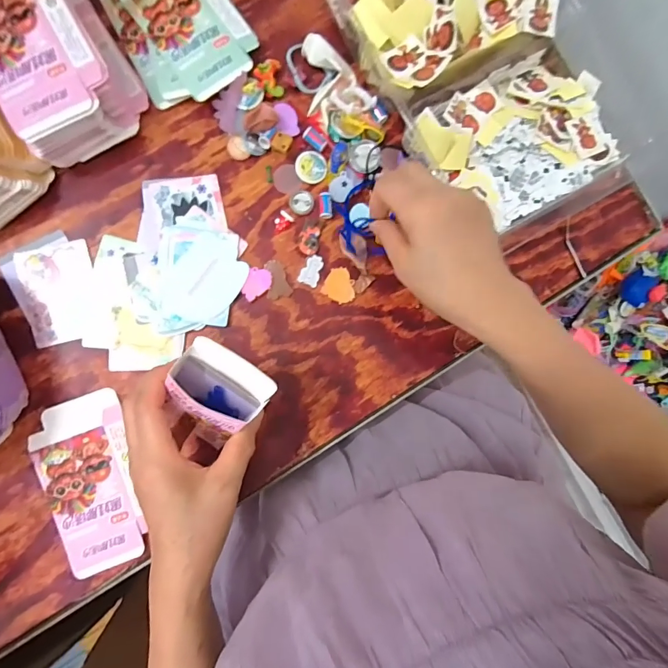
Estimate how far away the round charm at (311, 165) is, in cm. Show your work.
Edge pixels: (311, 150), (311, 185)
Actual size ~ 3.4 cm
Size in the image = 185 - 150 = 35 px
Focal length ~ 410 px
Depth = focal length * actual size / size in the image = 410 * 3.4 / 35 = 39.8 cm
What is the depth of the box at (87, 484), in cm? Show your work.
Edge pixels: (66, 401), (120, 564)
Actual size ~ 15.3 cm
Size in the image = sqrt((120 - 66)**2 + (564 - 401)**2) = 172 px
Depth = focal length * actual size / size in the image = 410 * 15.3 / 172 = 36.5 cm
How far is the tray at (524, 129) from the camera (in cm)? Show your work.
Edge pixels: (434, 172), (600, 82)
Actual size ~ 18.5 cm
Size in the image = sqrt((600 - 434)**2 + (172 - 82)**2) = 189 px
Depth = focal length * actual size / size in the image = 410 * 18.5 / 189 = 40.1 cm
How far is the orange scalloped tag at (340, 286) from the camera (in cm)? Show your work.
Edge pixels: (340, 267), (340, 304)
Actual size ~ 3.6 cm
Size in the image = 304 - 267 = 37 px
Depth = focal length * actual size / size in the image = 410 * 3.6 / 37 = 39.9 cm
